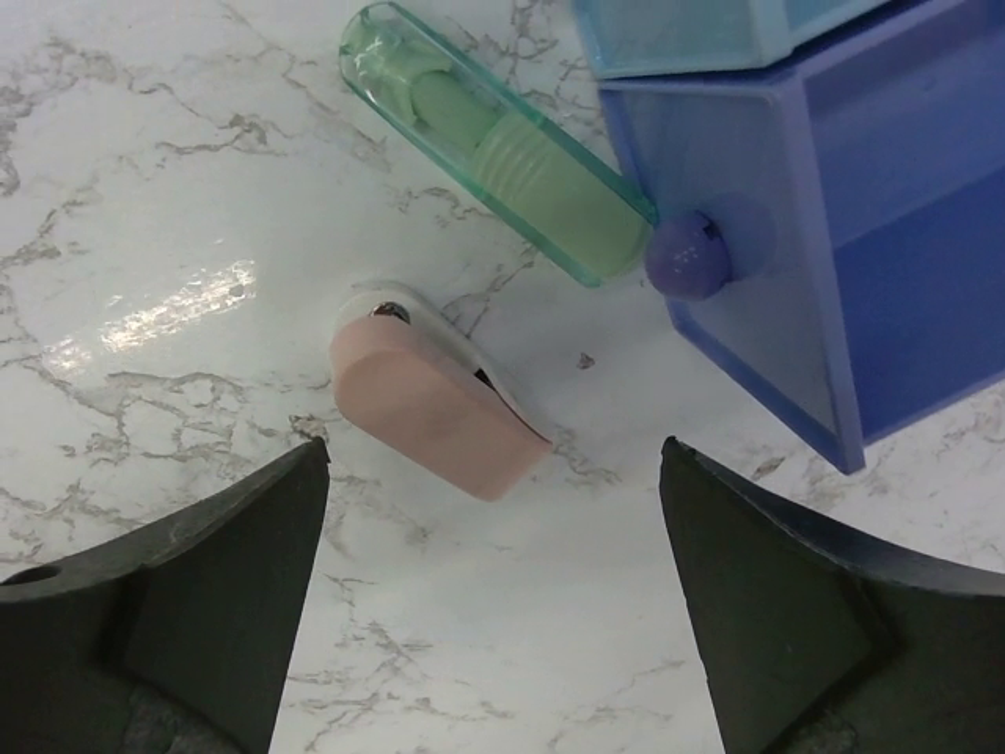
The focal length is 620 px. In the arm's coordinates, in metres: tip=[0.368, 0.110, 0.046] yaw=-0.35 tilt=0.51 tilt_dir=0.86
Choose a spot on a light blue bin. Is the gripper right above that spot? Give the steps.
Light blue bin: at (633, 38)
Going straight down, the gripper lands at: (490, 461)
Error right in the image ~ 0.030 m
Error up in the image ~ 0.092 m
Image right, in the arm's axes = (cos(yaw), sin(yaw)) = (cos(-0.35), sin(-0.35)) = (0.939, -0.343)
Image up, in the arm's axes = (-sin(yaw), cos(yaw)) = (0.343, 0.939)
Move = error right * image right + error up * image up = 0.030 * (0.939, -0.343) + 0.092 * (0.343, 0.939) = (0.060, 0.076) m
New position = tip + move = (0.368, 0.110) + (0.060, 0.076) = (0.428, 0.186) m
Distance to move = sqrt(0.060**2 + 0.076**2) = 0.097 m
Lined up (within 0.02 m)? 0.097 >= 0.02, so no
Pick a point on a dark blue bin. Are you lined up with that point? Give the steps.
Dark blue bin: at (845, 164)
Going straight down, the gripper lands at: (490, 461)
Error right in the image ~ 0.105 m
Error up in the image ~ 0.066 m
Image right, in the arm's axes = (cos(yaw), sin(yaw)) = (cos(-0.35), sin(-0.35)) = (0.939, -0.343)
Image up, in the arm's axes = (-sin(yaw), cos(yaw)) = (0.343, 0.939)
Move = error right * image right + error up * image up = 0.105 * (0.939, -0.343) + 0.066 * (0.343, 0.939) = (0.121, 0.026) m
New position = tip + move = (0.368, 0.110) + (0.121, 0.026) = (0.489, 0.136) m
Distance to move = sqrt(0.121**2 + 0.026**2) = 0.124 m
Lined up (within 0.02 m)? 0.124 >= 0.02, so no
